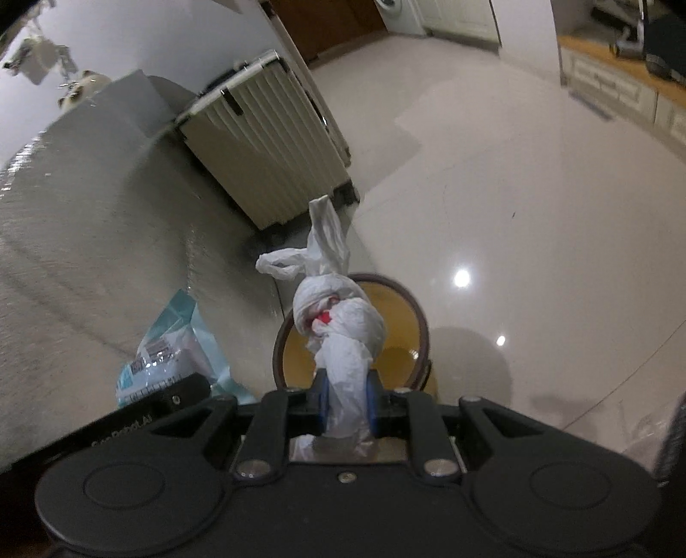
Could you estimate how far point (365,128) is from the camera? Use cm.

Estimated at 126.2 cm.

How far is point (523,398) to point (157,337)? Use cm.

Just about 61.7 cm.

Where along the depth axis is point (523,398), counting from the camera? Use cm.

Somewhere near 54.5 cm.

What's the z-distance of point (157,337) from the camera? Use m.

Roughly 0.199 m from the viewpoint.

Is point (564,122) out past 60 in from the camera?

no

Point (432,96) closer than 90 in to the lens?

yes

